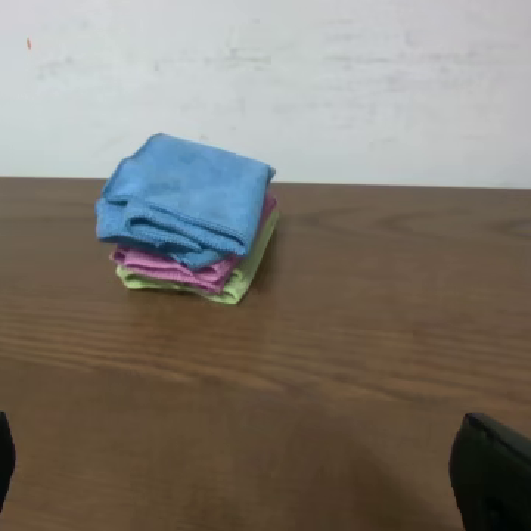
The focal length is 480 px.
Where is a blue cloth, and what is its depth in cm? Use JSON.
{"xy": [180, 205], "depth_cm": 37.5}
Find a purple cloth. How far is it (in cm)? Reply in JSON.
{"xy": [143, 263], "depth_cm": 39.3}
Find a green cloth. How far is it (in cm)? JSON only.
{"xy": [232, 294], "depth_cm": 40.1}
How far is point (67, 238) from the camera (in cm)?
52.4
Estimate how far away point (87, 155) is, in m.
0.707
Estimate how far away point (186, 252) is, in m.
0.372
